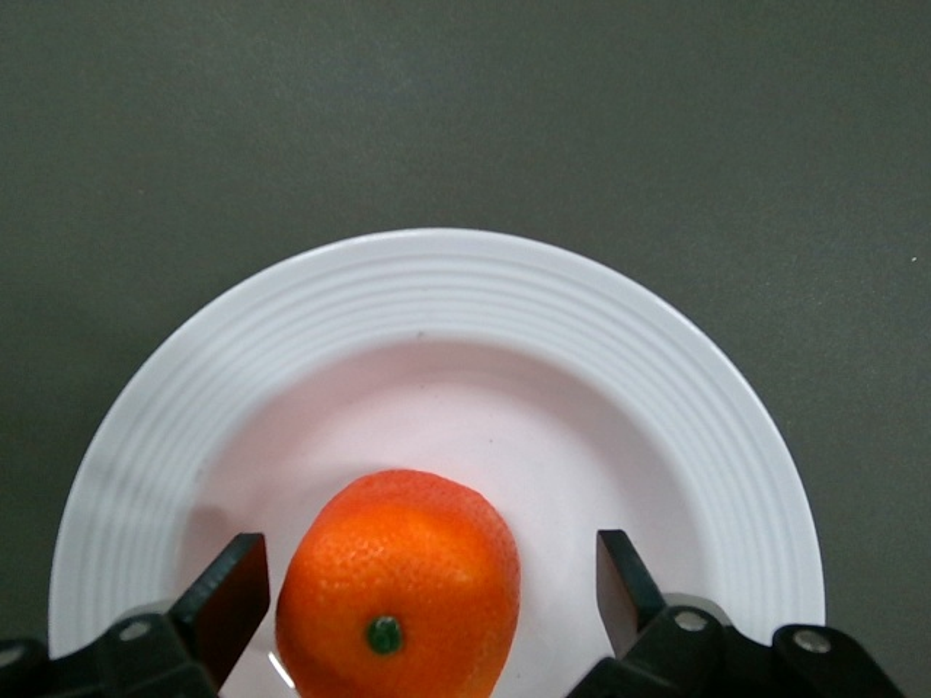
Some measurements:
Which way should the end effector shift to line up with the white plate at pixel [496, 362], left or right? right
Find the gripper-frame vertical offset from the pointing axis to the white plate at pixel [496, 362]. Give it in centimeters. 6 centimeters up
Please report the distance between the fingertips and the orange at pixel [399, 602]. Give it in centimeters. 4 centimeters
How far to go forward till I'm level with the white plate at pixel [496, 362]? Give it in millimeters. 13 millimeters
